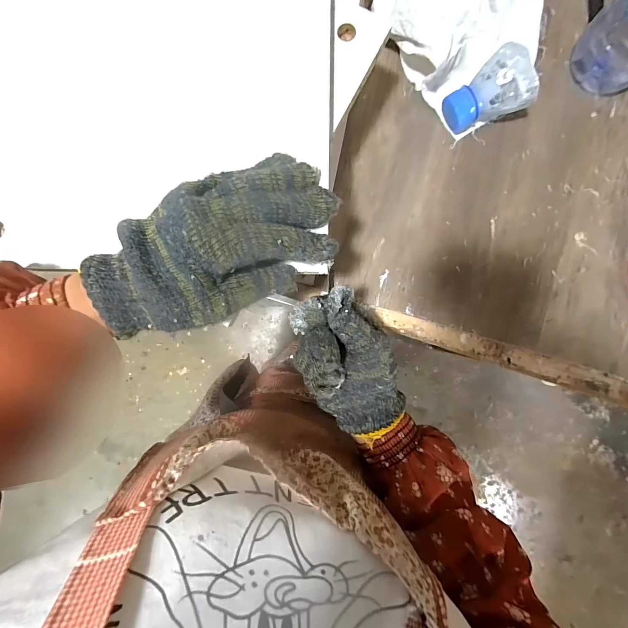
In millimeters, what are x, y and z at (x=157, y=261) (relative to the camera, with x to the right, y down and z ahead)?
(-88, -29, 181)

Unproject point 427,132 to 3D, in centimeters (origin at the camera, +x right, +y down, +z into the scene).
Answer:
(11.4, -18.1, 32.2)

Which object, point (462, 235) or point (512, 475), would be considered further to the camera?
point (512, 475)

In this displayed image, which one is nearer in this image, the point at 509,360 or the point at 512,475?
the point at 509,360

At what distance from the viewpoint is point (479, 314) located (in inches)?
12.39

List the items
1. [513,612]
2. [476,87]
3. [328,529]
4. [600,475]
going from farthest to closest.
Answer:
[600,475] > [476,87] > [513,612] > [328,529]

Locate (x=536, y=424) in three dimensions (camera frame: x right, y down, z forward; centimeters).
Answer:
(77.3, 38.4, 111.7)

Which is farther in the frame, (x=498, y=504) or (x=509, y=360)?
(x=498, y=504)

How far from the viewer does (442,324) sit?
31.9cm

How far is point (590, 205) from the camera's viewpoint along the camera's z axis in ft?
1.042

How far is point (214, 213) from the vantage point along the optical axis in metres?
0.188

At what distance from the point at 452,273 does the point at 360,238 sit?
0.322ft

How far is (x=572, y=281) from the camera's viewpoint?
0.314 m

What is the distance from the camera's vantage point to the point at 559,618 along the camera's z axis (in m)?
1.028

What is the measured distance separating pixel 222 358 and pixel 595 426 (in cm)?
131.4

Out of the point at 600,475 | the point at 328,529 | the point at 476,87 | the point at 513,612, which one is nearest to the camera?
the point at 328,529

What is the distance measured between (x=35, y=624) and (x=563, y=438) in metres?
1.431

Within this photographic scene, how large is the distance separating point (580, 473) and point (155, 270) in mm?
1467

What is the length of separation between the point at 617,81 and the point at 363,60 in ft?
0.881

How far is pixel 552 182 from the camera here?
0.318 metres

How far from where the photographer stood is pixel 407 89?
0.323 m

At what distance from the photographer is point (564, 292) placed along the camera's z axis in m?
0.315

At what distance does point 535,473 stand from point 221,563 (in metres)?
1.330
